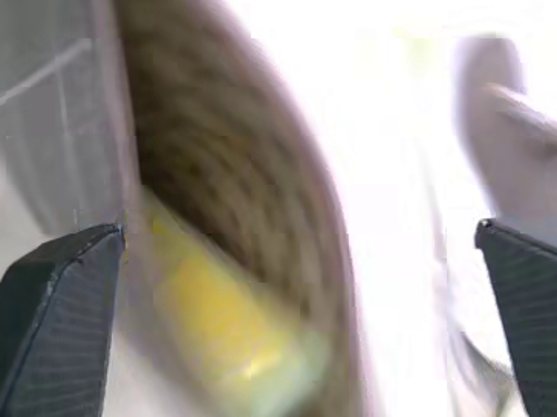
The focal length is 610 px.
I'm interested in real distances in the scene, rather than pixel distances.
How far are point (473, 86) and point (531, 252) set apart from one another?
1.294 feet

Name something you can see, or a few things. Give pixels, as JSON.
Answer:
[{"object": "highlighter", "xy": [221, 333]}]

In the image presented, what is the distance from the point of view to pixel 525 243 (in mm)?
90

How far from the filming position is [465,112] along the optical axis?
444mm

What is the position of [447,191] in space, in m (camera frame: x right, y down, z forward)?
(0.117, -0.012, 0.428)

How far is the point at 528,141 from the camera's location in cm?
41.2

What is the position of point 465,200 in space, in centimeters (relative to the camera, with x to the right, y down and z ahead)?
(12.8, -0.5, 42.1)

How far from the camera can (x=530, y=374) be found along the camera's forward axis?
0.287 feet

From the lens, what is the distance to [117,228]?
4.02 inches

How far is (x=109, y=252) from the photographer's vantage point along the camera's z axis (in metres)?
0.092

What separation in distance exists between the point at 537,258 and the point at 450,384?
1.128ft

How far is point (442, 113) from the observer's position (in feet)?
1.479

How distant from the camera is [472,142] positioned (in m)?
0.431

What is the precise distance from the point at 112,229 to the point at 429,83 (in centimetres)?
40.9
